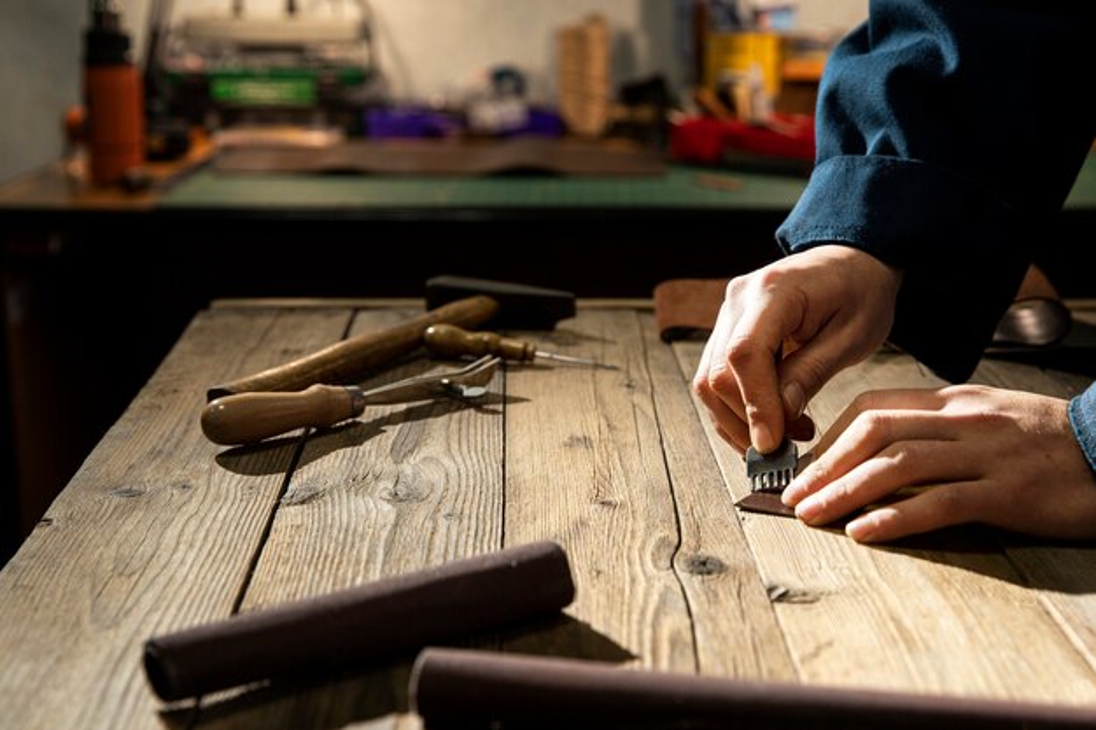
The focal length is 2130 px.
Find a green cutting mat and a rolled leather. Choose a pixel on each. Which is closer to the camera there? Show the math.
Green cutting mat: at (491, 188), depth ≈ 271.8 cm
Rolled leather: at (361, 622), depth ≈ 121.6 cm
Comparison: 121.6 < 271.8
Answer: rolled leather
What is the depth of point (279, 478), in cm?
148.6
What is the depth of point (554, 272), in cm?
256.8
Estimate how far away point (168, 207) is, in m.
2.53
